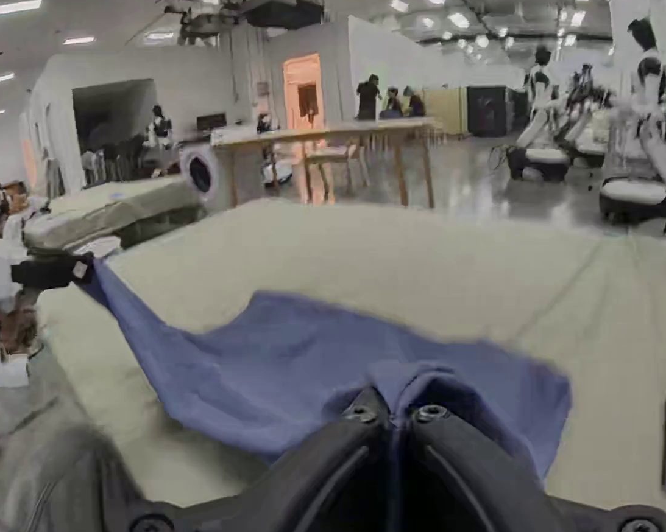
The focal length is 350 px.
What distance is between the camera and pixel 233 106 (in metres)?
7.61

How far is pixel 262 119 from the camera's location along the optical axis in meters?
4.28

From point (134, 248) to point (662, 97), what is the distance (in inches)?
118.86

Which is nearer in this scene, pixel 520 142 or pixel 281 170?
pixel 520 142

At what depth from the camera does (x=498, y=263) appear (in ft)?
2.46

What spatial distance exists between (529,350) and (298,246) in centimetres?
71.2

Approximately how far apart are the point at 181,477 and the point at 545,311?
0.63m

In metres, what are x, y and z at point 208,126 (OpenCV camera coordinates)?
(-2.911, -3.054, 7.136)

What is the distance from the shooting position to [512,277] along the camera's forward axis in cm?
67.3

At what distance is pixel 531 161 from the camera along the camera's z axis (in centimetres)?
311.8

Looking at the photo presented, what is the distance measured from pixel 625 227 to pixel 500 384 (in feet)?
7.42

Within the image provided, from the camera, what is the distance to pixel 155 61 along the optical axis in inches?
239.63

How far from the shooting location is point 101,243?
152.8cm

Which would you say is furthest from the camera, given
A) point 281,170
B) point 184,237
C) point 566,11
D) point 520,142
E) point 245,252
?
point 566,11

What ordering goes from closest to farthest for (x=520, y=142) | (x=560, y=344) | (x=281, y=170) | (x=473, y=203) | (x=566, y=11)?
(x=560, y=344) < (x=473, y=203) < (x=520, y=142) < (x=281, y=170) < (x=566, y=11)

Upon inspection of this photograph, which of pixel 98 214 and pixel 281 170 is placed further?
pixel 281 170

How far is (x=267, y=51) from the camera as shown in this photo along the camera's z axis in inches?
294.03

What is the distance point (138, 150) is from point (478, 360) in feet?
25.17

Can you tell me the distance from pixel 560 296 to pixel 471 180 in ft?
11.36

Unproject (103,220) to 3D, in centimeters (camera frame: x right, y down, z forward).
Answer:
(-137.9, -24.1, 178.5)

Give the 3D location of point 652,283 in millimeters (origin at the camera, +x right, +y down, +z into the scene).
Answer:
(680, 51, 522)

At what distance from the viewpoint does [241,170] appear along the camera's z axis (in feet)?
9.94

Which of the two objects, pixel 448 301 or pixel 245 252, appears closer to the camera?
pixel 448 301
